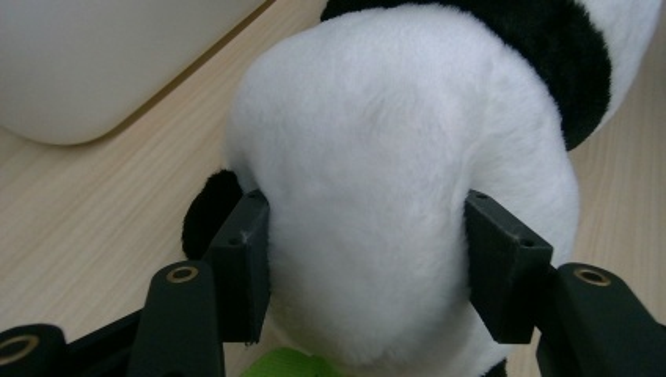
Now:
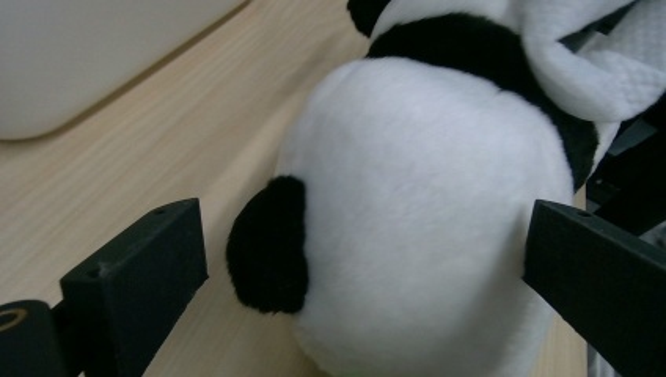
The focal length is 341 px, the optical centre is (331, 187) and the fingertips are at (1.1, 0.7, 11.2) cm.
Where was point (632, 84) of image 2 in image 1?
out of view
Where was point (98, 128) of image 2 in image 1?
[148, 128]
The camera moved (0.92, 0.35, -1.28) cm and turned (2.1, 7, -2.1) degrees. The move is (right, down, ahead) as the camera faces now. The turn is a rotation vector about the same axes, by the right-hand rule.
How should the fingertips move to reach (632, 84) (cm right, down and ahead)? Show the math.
In image 1: out of view, so can't triangulate
Depth ≈ 13.0 cm
Right of the camera = (x - centre x) * depth / focal length = (632 - 331) * 13.0 / 341 = 11.5 cm
Down from the camera = (y - centre y) * depth / focal length = (84 - 187) * 13.0 / 341 = -3.9 cm
From the fingertips = (right, down, depth) - fingertips = (11.5, -3.9, 13.0) - (1.1, 0.7, 11.2) = (10.4, -4.6, 1.8) cm
Between the fingers? no
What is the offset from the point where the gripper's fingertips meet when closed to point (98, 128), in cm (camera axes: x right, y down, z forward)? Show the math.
In image 1: (148, 128)
Lens distortion: small
Without the rotation = (148, 128) rotated by (-2.1, -7, 2.1) degrees = (94, 129)
Disparity in x = 94 - 98 = -4 px, too small to triangulate
Depth ≈ 20.1 cm
Right of the camera ≈ -13.9 cm
Down from the camera ≈ -3.6 cm
From the fingertips = (right, down, depth) - fingertips = (-13.9, -3.6, 20.1) - (1.1, 0.7, 11.2) = (-15.0, -4.3, 8.9) cm
Between the fingers? no
